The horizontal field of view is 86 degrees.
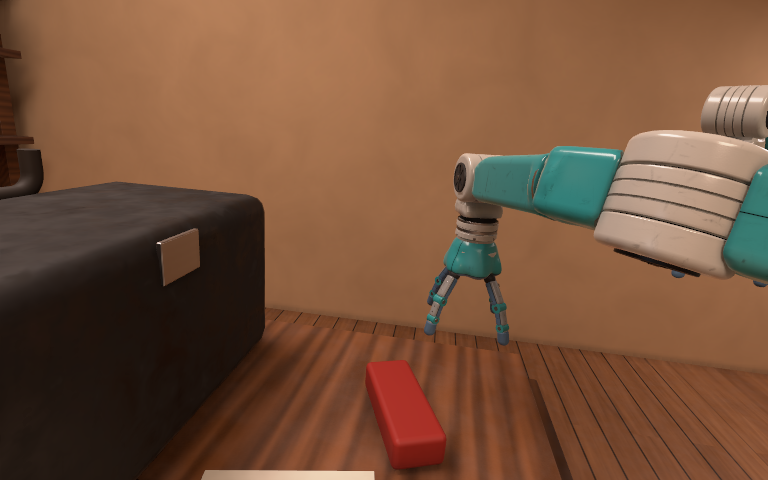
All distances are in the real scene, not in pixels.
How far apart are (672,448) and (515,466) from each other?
1.61 m

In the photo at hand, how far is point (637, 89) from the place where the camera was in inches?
79.57

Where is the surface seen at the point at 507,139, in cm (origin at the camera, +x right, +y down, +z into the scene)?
(65.0, -52.9, 216.5)

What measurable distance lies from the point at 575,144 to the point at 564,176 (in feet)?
6.57

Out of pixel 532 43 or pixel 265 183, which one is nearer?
pixel 532 43

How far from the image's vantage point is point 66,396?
344mm

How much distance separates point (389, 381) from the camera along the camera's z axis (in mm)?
608

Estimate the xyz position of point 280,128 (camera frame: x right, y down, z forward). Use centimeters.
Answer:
(-58.5, -63.0, 232.3)

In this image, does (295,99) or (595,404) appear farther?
(295,99)

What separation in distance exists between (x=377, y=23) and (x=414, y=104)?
17.49 inches

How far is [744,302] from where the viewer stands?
220.3cm

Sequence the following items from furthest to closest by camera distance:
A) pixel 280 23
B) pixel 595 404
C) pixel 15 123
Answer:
1. pixel 15 123
2. pixel 280 23
3. pixel 595 404

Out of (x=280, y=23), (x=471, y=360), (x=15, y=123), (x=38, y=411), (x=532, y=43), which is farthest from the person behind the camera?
(x=15, y=123)

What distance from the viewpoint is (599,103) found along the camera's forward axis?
6.760ft

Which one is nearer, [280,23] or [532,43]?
[532,43]

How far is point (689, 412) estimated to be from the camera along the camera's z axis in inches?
74.82

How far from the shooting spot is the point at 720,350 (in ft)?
7.50

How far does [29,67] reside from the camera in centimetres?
244.5

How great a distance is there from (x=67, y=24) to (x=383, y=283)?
7.688 feet

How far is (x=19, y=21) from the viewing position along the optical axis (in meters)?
2.38

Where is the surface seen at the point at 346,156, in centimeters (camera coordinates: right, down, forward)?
(-21.1, -46.9, 230.9)

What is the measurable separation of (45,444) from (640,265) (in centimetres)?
252.7

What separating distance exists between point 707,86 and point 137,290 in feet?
8.24
